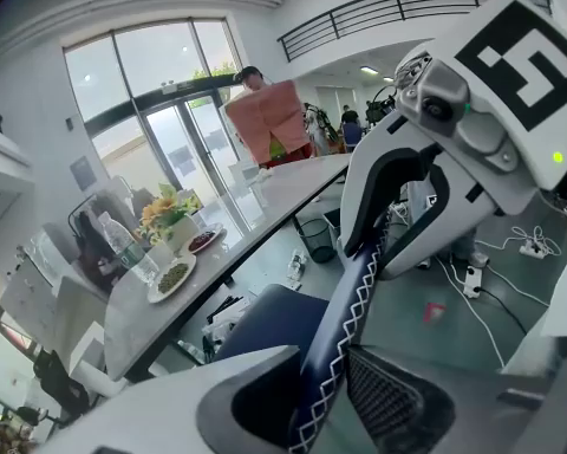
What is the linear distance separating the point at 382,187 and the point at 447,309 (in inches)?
40.93

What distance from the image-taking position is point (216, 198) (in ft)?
12.861

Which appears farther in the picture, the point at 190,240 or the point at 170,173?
the point at 170,173

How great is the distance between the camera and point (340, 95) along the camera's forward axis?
5.517m

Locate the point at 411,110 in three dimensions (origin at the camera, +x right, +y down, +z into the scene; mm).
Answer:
(75, -77, 86)

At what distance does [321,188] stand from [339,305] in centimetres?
50.6

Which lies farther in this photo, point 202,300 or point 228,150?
point 228,150

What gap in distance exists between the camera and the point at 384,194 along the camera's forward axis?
128mm

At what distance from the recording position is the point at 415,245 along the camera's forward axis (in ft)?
0.312

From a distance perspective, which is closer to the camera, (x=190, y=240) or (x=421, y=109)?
(x=421, y=109)

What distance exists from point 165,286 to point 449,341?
113.7 cm

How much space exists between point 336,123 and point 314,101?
3.859 feet

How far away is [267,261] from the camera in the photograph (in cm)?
165.0

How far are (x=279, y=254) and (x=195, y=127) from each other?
343.8 centimetres

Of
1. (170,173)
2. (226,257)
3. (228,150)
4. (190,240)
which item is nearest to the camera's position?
(226,257)

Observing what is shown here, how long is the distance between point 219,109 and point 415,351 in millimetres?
4657

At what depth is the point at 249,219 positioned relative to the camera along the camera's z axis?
532 millimetres

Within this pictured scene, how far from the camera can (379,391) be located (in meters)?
0.047

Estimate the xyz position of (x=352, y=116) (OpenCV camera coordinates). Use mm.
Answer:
(1509, -2693, 3786)

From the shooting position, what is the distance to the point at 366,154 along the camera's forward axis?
115 millimetres

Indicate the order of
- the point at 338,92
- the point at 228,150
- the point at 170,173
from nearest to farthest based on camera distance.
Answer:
the point at 170,173 < the point at 228,150 < the point at 338,92

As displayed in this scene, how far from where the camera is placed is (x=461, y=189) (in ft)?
0.243

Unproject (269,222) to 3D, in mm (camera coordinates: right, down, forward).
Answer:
(-34, -11, 456)
